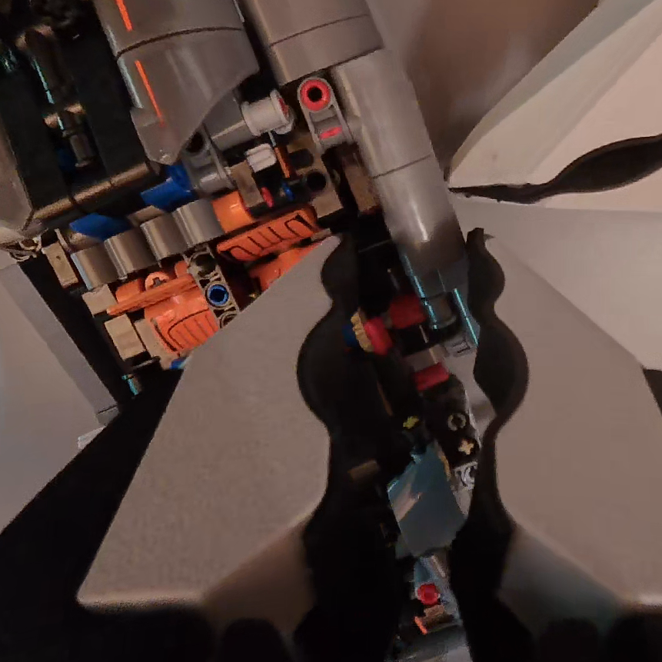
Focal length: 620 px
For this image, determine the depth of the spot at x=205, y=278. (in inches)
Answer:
5.6 in
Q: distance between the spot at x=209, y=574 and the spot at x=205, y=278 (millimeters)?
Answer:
84 mm
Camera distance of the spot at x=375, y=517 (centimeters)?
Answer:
15.4 cm
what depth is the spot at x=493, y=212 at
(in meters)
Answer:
0.176 m
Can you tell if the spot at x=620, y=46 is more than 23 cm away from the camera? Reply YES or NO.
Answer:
NO
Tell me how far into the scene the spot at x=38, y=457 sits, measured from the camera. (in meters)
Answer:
0.218 m
